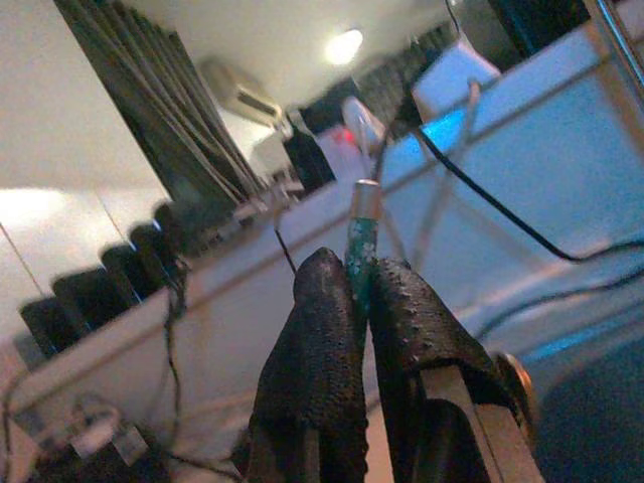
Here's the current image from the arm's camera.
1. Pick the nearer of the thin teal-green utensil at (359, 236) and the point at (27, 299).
The thin teal-green utensil at (359, 236).
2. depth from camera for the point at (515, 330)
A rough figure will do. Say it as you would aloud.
Forty-one centimetres.
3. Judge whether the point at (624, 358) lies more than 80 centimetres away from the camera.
No.
